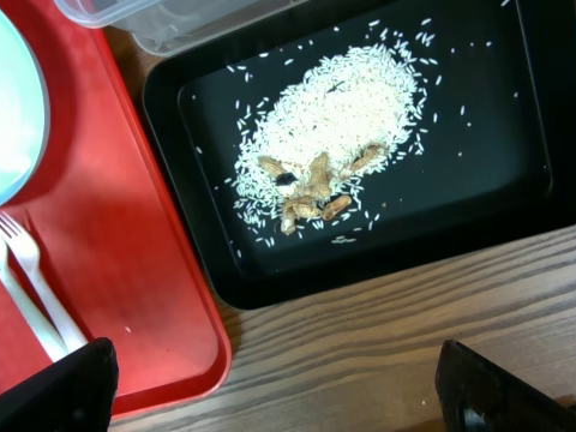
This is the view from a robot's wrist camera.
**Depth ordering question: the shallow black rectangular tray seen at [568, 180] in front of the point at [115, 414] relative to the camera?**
Yes

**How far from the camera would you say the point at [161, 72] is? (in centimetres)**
26.6 centimetres

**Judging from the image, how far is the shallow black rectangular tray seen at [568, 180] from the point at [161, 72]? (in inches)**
11.5 inches

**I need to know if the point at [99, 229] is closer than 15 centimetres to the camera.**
No

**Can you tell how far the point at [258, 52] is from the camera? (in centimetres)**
28.2 centimetres

